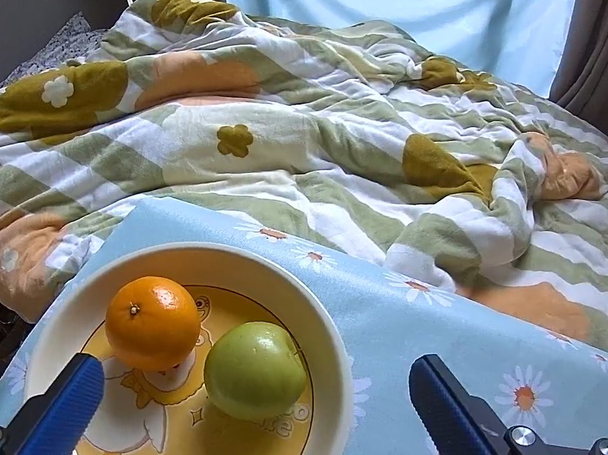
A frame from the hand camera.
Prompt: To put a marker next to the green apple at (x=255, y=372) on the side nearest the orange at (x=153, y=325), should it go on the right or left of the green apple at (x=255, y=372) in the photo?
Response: left

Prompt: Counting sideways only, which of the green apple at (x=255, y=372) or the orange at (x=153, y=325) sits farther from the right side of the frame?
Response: the orange

